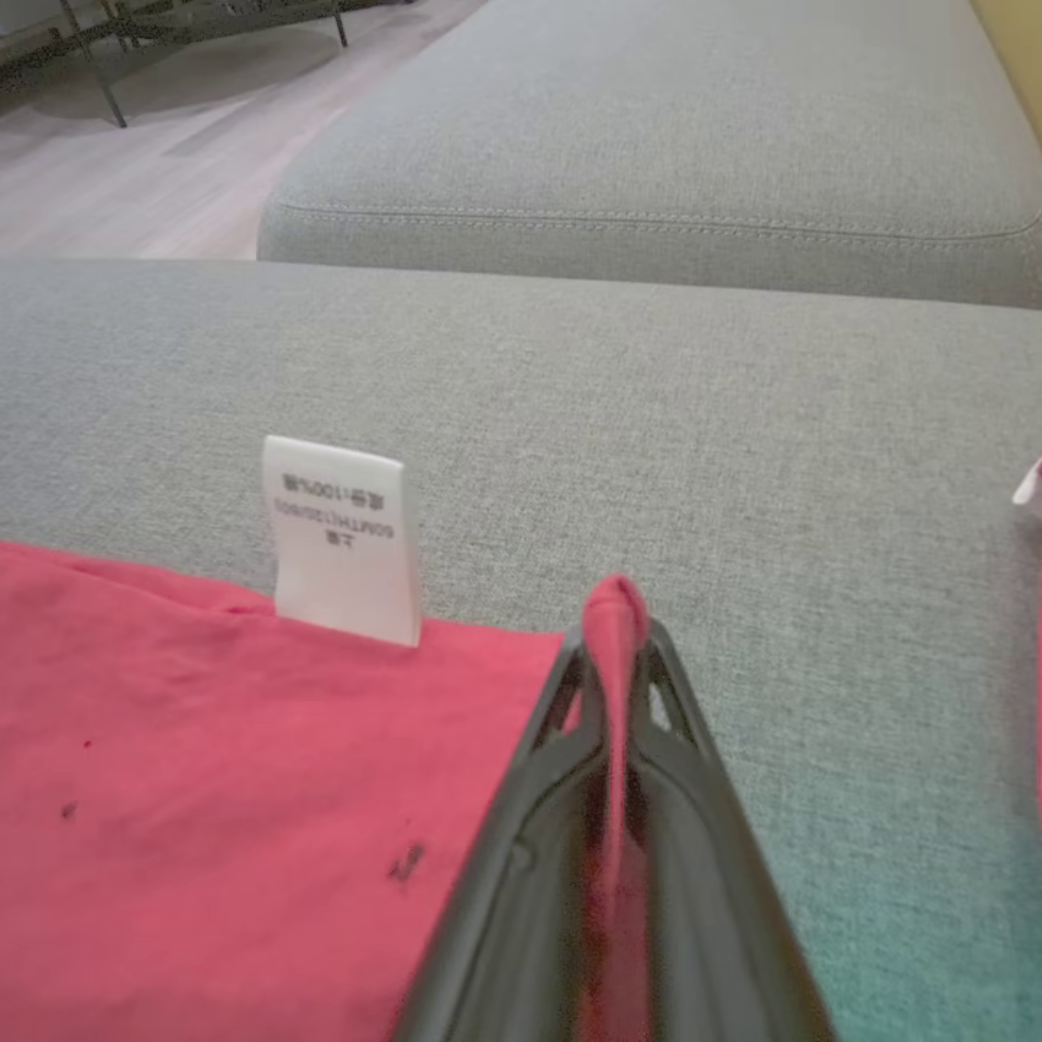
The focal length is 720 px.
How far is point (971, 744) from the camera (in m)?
0.15
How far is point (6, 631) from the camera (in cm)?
14.6
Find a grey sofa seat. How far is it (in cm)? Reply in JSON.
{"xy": [702, 142], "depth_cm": 46.6}
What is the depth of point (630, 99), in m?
0.51
